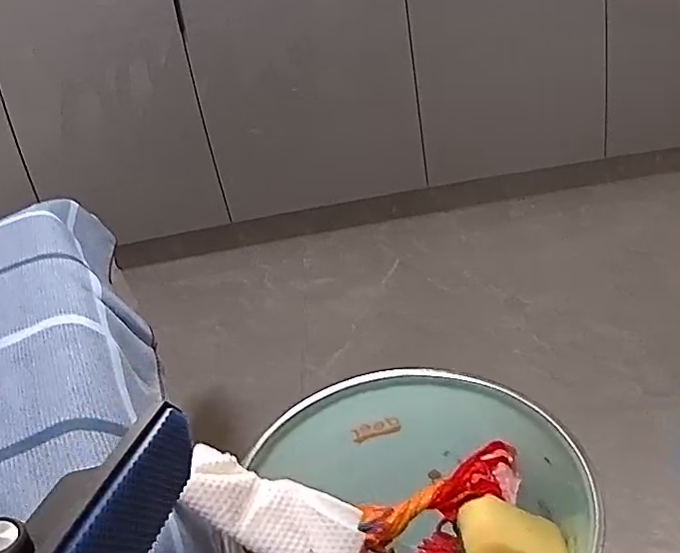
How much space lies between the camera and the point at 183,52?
3.586 feet

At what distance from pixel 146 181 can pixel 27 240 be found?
78.7 centimetres

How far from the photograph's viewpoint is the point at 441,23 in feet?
3.54

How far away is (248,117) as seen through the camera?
1.18 meters

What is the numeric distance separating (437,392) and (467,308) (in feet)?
2.20

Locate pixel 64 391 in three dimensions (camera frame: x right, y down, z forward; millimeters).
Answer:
(-155, 65, 316)

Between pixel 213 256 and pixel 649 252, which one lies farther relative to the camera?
pixel 213 256

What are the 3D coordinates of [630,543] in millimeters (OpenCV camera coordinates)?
(340, 334, 640)

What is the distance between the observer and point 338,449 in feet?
1.41

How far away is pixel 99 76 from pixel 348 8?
50.6 centimetres

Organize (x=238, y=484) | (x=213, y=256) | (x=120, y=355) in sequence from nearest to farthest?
(x=238, y=484), (x=120, y=355), (x=213, y=256)

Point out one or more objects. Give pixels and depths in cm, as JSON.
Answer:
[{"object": "trash bowl", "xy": [326, 431], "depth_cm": 42.1}]

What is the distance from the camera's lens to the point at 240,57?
43.50 inches

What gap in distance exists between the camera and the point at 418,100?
1169mm

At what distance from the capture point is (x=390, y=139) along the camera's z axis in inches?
47.90

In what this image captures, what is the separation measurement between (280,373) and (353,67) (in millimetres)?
581

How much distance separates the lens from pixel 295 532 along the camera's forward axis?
1.013 ft

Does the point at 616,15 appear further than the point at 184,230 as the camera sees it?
No
